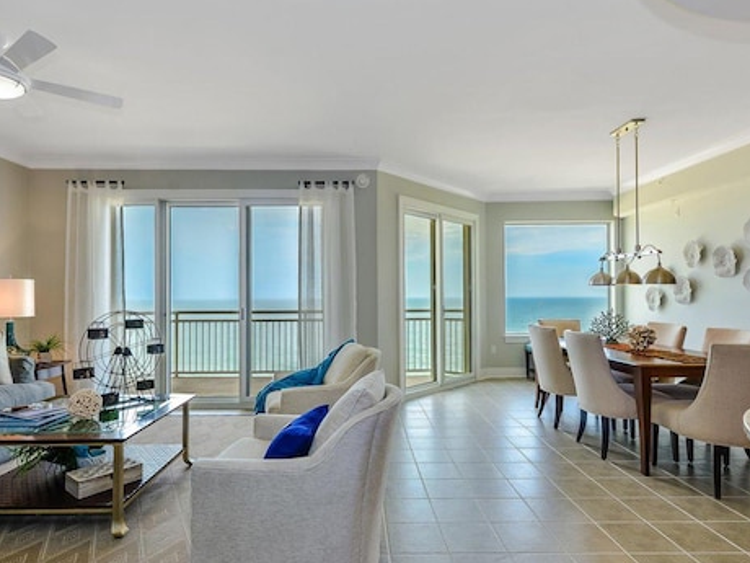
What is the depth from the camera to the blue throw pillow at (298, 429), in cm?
193.9
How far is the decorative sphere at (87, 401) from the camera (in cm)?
265.4
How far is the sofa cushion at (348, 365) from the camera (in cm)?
345.7
